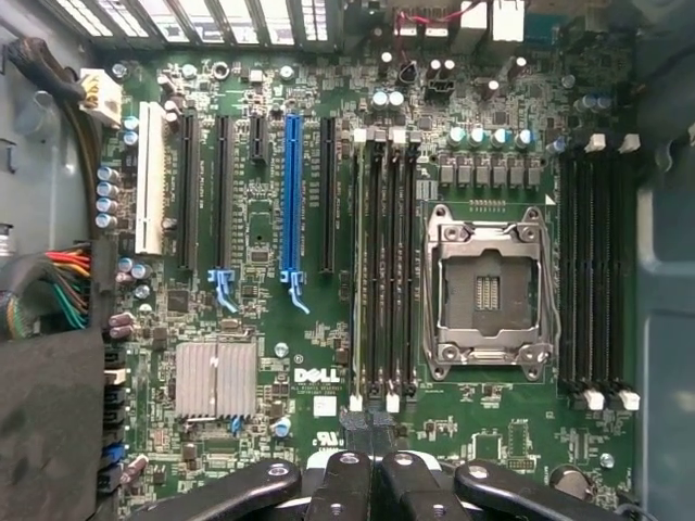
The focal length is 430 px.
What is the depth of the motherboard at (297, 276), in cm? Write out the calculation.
Physical span ≈ 30.1 cm
Edge pixels: (117, 279), (628, 272)
Span in the image = √((628 - 117)² + (279 - 272)²) = 511 px
Distance = focal length × physical span / span in the image = 430 × 30.1 / 511 = 25.3 cm
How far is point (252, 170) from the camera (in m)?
0.26
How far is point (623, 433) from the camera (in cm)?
25.7
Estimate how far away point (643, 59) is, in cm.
25.4
